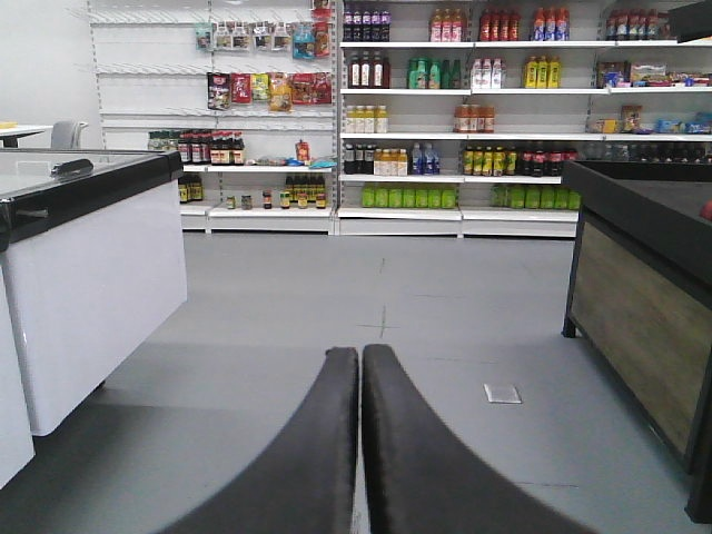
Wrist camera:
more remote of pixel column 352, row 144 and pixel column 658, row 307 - Pixel column 352, row 144.
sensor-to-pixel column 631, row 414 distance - 5.8 feet.
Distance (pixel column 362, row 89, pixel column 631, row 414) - 9.0 feet.
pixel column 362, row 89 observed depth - 12.4 feet.
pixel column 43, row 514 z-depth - 4.6 feet.
